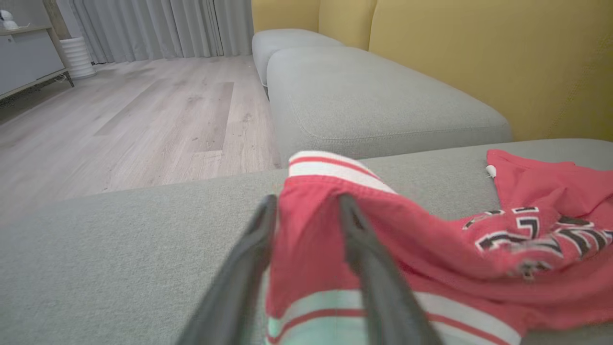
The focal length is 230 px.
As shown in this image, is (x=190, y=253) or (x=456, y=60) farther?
(x=456, y=60)

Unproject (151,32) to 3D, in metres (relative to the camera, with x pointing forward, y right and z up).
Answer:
(2.789, -1.909, 1.859)

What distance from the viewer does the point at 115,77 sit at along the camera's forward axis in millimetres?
2241

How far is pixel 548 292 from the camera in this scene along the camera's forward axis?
0.144 metres

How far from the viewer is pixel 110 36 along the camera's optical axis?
8.911ft

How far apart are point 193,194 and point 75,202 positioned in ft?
0.528

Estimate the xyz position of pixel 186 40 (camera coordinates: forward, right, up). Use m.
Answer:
(2.891, -1.514, 1.795)

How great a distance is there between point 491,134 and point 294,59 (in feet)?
2.543

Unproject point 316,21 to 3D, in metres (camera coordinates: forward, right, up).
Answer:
(2.272, 0.103, 1.589)

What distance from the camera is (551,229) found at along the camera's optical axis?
0.177 metres

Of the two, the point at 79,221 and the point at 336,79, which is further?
the point at 336,79

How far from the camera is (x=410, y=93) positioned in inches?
23.82

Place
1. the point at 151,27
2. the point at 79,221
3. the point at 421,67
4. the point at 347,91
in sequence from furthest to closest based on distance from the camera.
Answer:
the point at 151,27 > the point at 421,67 > the point at 347,91 > the point at 79,221

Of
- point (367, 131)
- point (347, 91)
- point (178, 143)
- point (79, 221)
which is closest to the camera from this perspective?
point (79, 221)

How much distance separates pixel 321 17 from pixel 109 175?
2.171 meters

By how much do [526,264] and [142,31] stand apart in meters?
3.890

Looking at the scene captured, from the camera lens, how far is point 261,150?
109.3 cm

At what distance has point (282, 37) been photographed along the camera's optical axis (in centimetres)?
164.3

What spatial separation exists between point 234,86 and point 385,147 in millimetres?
1763

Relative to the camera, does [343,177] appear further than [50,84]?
No

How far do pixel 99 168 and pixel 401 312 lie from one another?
130.7 centimetres

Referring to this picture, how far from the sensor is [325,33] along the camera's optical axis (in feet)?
6.810

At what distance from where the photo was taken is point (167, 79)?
2.151 meters
